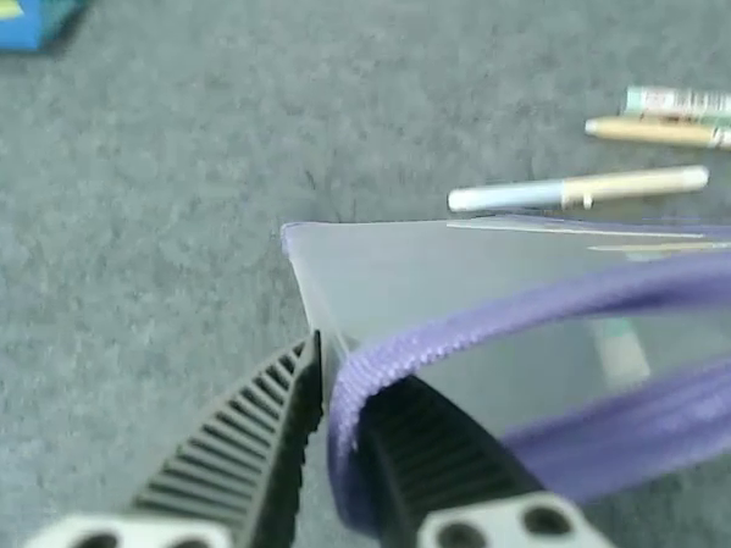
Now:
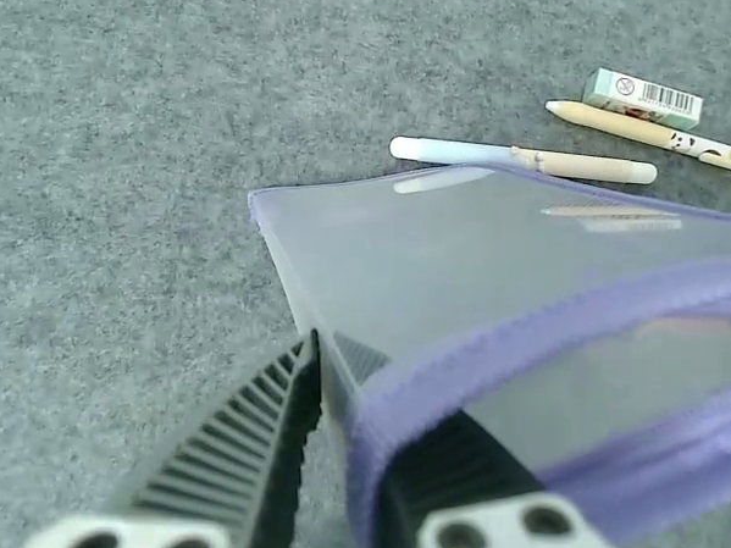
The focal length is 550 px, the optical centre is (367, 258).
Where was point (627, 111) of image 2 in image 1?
[663, 119]
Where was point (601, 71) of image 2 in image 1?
[629, 89]
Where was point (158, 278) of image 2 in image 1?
[253, 311]
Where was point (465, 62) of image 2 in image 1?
[506, 104]
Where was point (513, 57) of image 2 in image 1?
[547, 96]
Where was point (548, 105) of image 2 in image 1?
[587, 127]
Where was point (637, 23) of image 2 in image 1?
[658, 53]
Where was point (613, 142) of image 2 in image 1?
[657, 151]
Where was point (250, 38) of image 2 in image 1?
[320, 115]
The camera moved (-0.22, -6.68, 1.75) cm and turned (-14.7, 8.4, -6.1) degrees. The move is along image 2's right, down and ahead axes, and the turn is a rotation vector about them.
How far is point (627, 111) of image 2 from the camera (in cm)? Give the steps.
Same point in image 1: (663, 119)
Lens distortion: small
With the camera's turn undone = (663, 119) rotated by (14.7, -8.4, 6.1) degrees = (608, 2)
Disparity in y = 2 − 111 = -109 px
Pixels from centre = 2 − 258 = -256 px
Depth = (focal length × move down − pixels from centre × move ahead) / disparity = (550 × (-6.68) − (-256) × 1.75) / (-109) = (-3674 − (-448)) / (-109) = -3226 / (-109) = 29.6 cm
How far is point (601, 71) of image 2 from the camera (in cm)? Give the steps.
Same point in image 1: (629, 89)
Lens distortion: small
With the camera's turn undone = (629, 89) rotated by (14.7, -8.4, 6.1) degrees = (583, -38)
Disparity in y = -38 − 71 = -109 px
Pixels from centre = -38 − 258 = -296 px
Depth = (focal length × move down − pixels from centre × move ahead) / disparity = (550 × (-6.68) − (-296) × 1.75) / (-109) = (-3674 − (-518)) / (-109) = -3156 / (-109) = 29.0 cm
